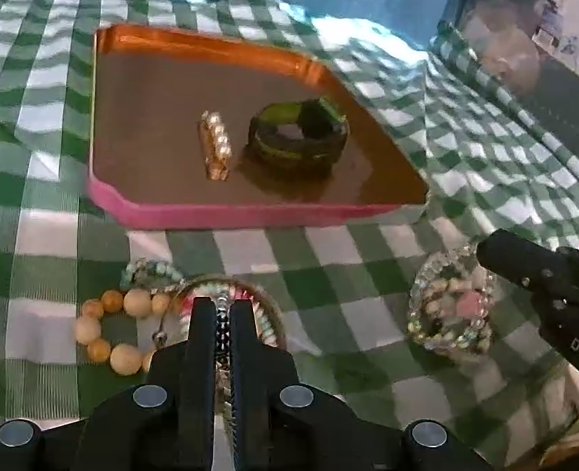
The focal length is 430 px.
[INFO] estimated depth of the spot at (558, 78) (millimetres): 544
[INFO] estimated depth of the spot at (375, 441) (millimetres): 68
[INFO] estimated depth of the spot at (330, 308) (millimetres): 236
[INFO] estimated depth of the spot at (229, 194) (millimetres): 272
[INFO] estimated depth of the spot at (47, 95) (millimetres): 262
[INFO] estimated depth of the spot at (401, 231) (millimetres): 307
